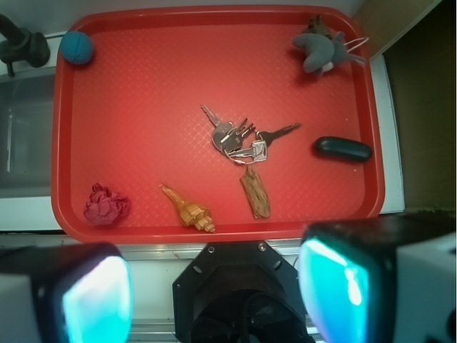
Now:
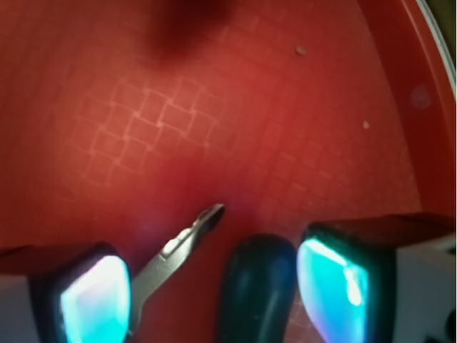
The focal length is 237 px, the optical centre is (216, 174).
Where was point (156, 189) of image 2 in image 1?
[286, 114]
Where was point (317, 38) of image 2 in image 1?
[338, 93]
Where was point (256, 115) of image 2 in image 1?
[316, 106]
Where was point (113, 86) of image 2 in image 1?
[284, 88]
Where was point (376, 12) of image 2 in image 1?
[358, 90]
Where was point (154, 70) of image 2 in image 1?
[295, 88]
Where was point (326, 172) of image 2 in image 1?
[331, 127]
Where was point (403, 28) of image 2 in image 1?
[364, 95]
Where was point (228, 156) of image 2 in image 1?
[306, 113]
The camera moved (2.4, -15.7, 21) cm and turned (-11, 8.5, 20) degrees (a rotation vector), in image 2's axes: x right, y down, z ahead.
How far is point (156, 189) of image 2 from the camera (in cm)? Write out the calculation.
Match in image 1: (286, 114)
Lens distortion: small
Corrected for the turn = (286, 114) rotated by (11, -8.5, -20) degrees = (220, 50)
Shift in y = 50 - 189 = -139 px
Pixels from centre = 50 - 174 = -124 px
Depth = (focal length * move down - pixels from centre * move ahead) / shift = (237 * (-15.7) - (-124) * 21) / (-139) = (-3720.9 - (-2604)) / (-139) = -1116.9 / (-139) = 8.0 cm
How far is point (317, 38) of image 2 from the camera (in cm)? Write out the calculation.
Match in image 1: (338, 93)
Lens distortion: too large to triangulate
Depth ~ 8.3 cm
